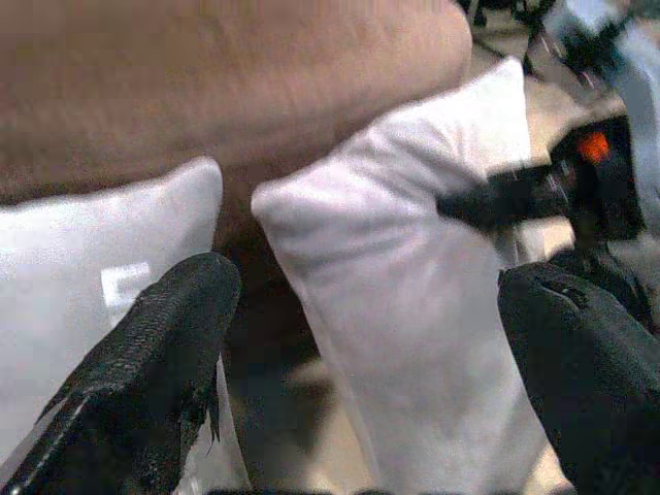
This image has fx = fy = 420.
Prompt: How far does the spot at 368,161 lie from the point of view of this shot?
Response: Approx. 0.264 metres

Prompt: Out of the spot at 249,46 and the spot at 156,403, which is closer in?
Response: The spot at 156,403

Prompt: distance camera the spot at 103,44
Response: Approx. 0.268 metres

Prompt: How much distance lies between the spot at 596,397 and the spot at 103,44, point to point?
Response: Approx. 0.316 metres

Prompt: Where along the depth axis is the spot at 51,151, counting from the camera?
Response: Approx. 0.245 metres

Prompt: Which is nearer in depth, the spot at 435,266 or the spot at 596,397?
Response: The spot at 596,397

